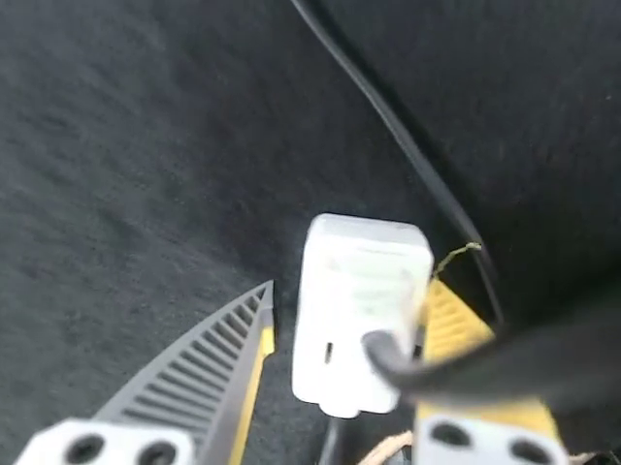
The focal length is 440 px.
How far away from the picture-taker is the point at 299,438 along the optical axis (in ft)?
0.482

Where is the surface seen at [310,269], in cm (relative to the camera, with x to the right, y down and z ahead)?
(0.3, 1.0, 10.5)

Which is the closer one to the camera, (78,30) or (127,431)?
(127,431)

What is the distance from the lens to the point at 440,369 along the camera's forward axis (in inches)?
3.56

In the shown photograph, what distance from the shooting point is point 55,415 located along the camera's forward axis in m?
0.149

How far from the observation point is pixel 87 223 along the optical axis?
4.97 inches

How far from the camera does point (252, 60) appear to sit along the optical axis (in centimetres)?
11.0

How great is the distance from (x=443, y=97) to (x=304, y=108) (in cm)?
3.5

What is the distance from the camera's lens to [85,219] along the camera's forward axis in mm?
126

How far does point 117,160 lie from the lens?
12.0cm

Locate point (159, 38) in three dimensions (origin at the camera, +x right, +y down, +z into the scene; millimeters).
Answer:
(-35, -47, 109)

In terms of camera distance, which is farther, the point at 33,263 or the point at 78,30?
the point at 33,263

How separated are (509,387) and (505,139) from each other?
0.061 metres

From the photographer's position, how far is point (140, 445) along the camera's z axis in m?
0.071

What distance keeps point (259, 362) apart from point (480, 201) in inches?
2.81

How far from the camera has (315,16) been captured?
10.6 centimetres

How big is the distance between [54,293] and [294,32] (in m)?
0.102

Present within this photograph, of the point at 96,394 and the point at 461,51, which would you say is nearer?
the point at 461,51

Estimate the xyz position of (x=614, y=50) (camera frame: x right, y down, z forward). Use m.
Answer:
(0.076, -0.042, 0.106)

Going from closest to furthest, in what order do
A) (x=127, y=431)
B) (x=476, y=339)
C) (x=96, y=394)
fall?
1. (x=127, y=431)
2. (x=476, y=339)
3. (x=96, y=394)

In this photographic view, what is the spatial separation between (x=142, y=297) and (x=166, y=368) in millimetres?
46

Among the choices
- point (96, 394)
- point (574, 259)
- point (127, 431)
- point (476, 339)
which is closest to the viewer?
point (127, 431)
